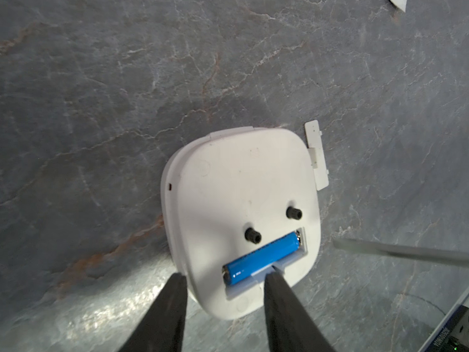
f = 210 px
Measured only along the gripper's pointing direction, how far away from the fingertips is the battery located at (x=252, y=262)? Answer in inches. About 0.6in
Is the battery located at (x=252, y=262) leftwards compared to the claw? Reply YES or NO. NO
